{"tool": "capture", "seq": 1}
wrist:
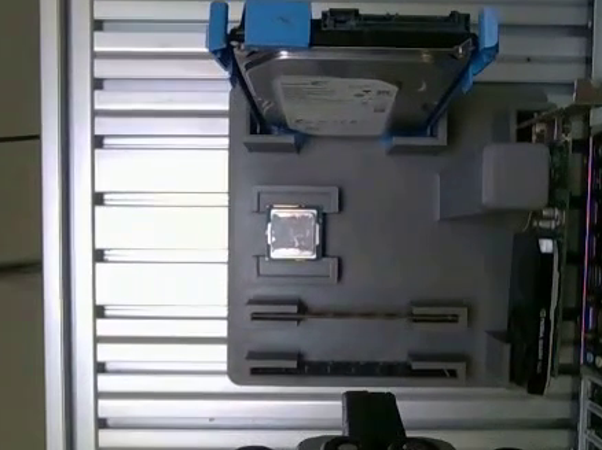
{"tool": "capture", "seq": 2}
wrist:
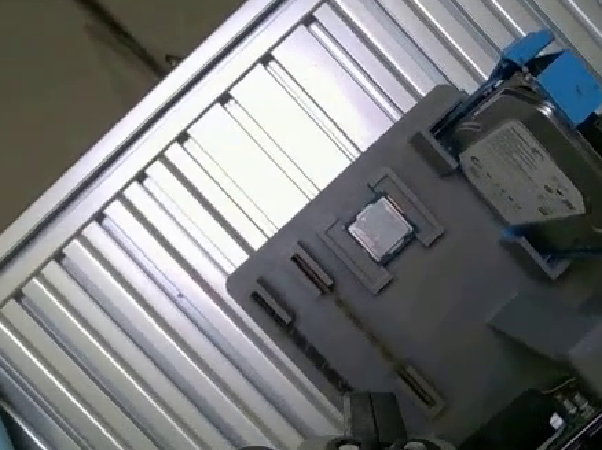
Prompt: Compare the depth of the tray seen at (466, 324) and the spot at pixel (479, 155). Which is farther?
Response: The tray seen at (466, 324).

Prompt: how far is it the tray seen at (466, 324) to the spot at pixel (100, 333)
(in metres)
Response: About 0.255 metres.

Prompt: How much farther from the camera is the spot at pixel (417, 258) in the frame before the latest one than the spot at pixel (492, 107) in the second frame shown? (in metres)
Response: 0.108 metres.

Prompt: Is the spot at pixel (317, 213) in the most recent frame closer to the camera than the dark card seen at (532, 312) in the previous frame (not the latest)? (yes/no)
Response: No.

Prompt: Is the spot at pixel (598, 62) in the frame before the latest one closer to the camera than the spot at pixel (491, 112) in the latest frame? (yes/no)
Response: No.

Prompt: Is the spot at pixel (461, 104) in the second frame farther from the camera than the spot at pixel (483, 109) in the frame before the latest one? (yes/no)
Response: No.

